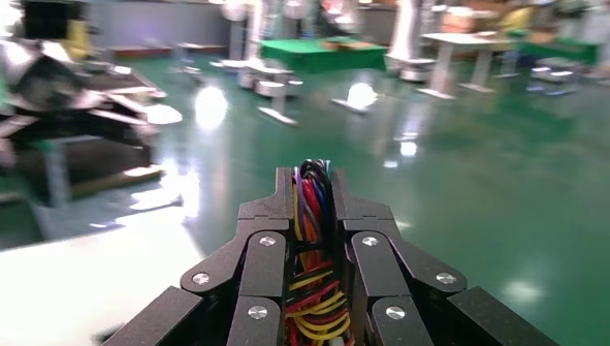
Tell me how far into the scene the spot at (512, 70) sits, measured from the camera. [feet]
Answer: approx. 20.4 feet
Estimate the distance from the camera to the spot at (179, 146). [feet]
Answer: approx. 10.0 feet
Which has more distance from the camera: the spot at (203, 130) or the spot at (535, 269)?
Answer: the spot at (203, 130)
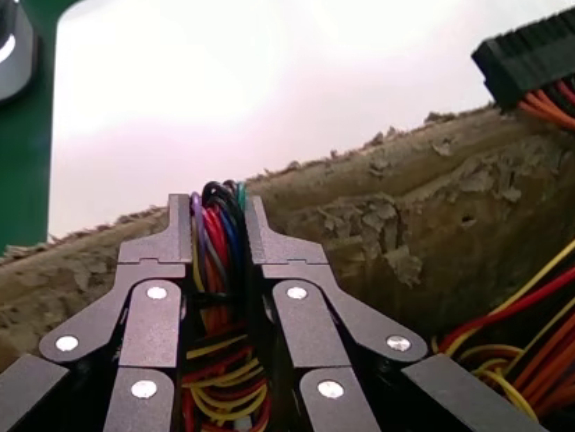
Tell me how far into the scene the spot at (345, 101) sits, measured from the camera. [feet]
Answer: approx. 2.0 feet
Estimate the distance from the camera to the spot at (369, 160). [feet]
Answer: approx. 0.6 feet
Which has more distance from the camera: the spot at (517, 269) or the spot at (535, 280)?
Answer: the spot at (517, 269)
